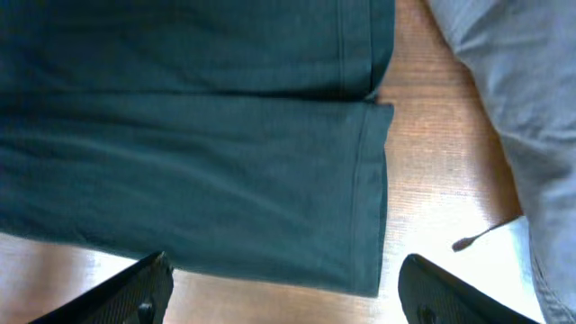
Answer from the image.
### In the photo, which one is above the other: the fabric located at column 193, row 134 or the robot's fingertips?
The fabric located at column 193, row 134.

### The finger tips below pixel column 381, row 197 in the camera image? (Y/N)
Y.

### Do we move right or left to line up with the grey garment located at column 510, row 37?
Right.

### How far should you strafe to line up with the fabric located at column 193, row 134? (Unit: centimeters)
8.4 centimeters to the left.

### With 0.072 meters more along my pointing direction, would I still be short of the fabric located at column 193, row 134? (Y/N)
Y.

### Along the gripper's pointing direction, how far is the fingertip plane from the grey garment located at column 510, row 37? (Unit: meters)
0.113 meters.

